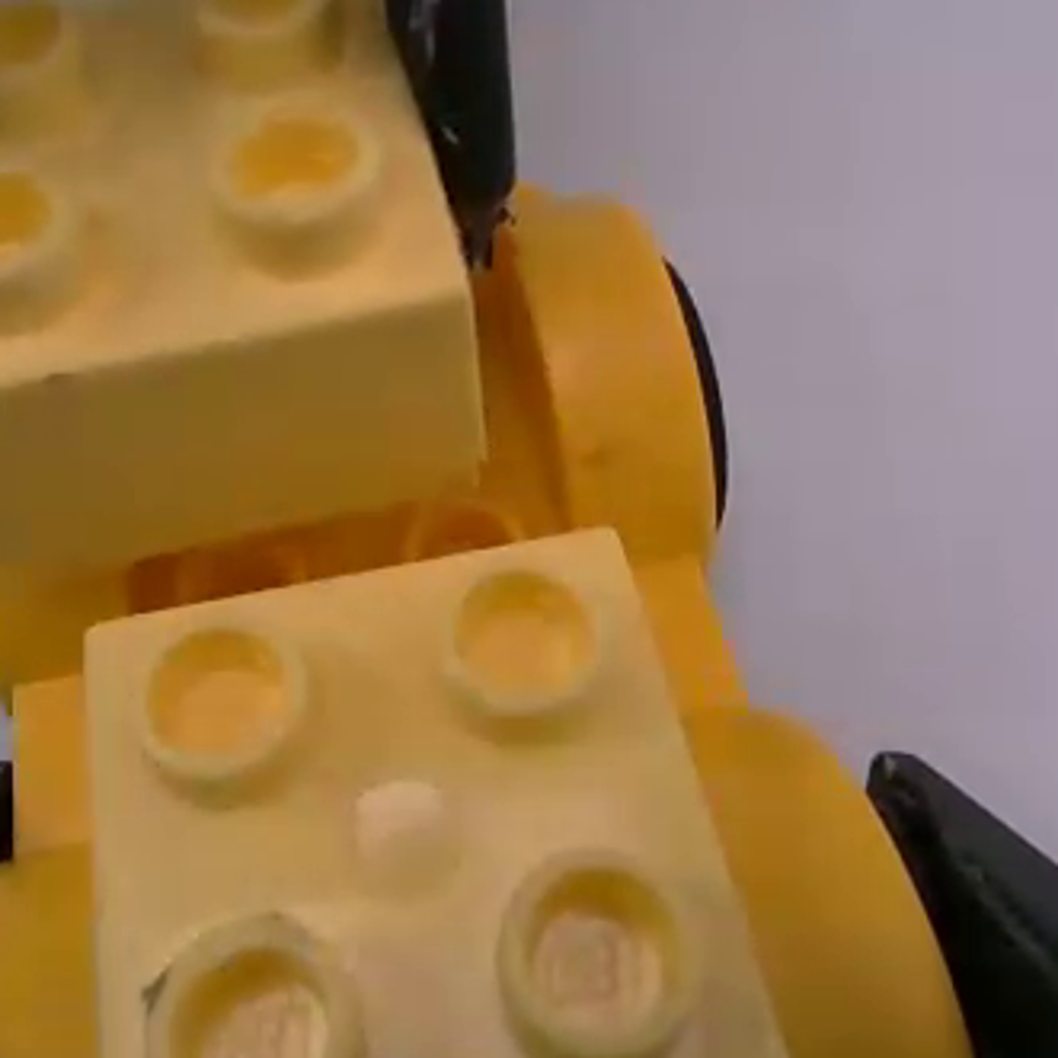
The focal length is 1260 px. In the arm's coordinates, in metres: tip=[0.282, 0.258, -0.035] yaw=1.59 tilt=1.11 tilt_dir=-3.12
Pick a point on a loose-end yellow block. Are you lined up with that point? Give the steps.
Loose-end yellow block: pixel (167, 279)
Spot straight below the gripper: (454, 832)
Offset right in the image ≈ -0.015 m
Offset up in the image ≈ 0.015 m
Image right, in the arm's axes = (cos(yaw), sin(yaw)) = (cos(1.59), sin(1.59)) = (-0.019, 1.000)
Image up, in the arm's axes = (-sin(yaw), cos(yaw)) = (-1.000, -0.019)
Move = offset right × image right + offset up × image up = -0.015 × (-0.019, 1.000) + 0.015 × (-1.000, -0.019) = (-0.015, -0.015) m
New position = tip + move = (0.282, 0.258) + (-0.015, -0.015) = (0.267, 0.243) m
Length of the move = √((-0.015)² + (-0.015)²) = 0.021 m
Lined up (within 0.02 m)? 0.021 ≥ 0.02, so no
